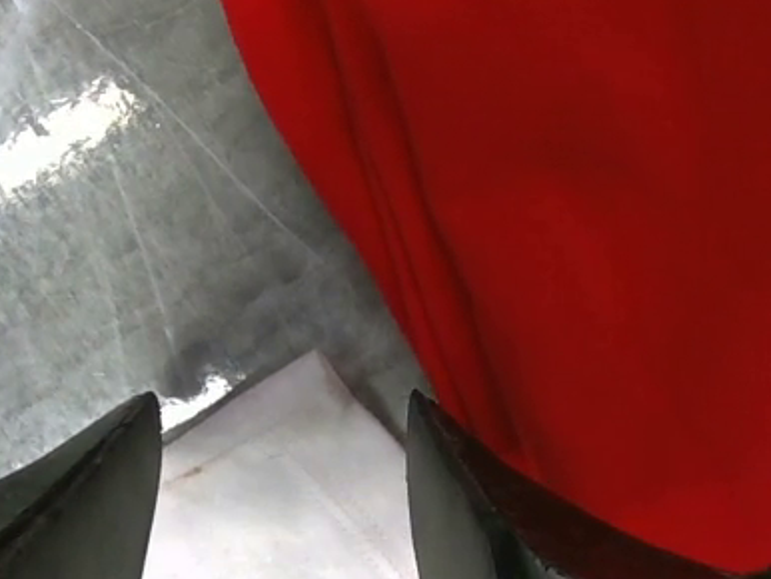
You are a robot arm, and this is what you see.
### Estimate the straight-line distance from the gripper tips to the red t-shirt at (x=612, y=144). Measure in inches.
2.9

